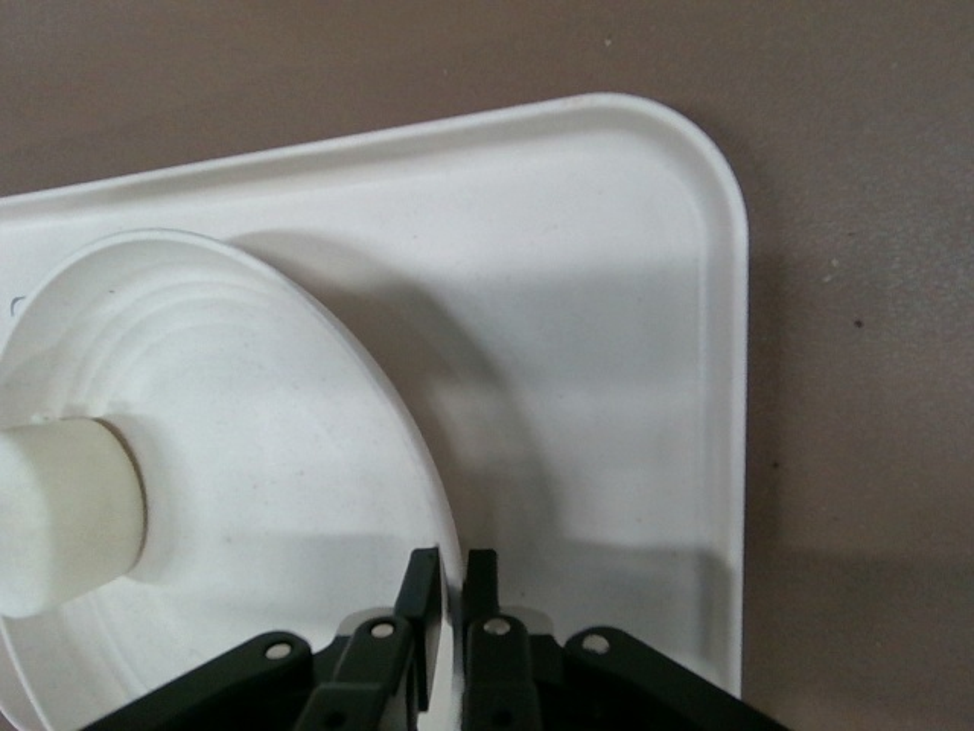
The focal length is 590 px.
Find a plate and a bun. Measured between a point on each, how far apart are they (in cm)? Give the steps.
Plate: at (274, 457), depth ≈ 19.0 cm
Bun: at (61, 518), depth ≈ 18.9 cm
Offset across the image ≈ 7.2 cm
Depth offset = 19.0 - 18.9 = 0.1 cm
Total distance = √(offset across the image² + depth offset²) = √(7.2² + 0.1²) = 7.2 cm
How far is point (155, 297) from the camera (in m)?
0.19
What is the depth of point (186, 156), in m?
0.20
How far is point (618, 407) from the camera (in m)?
0.14
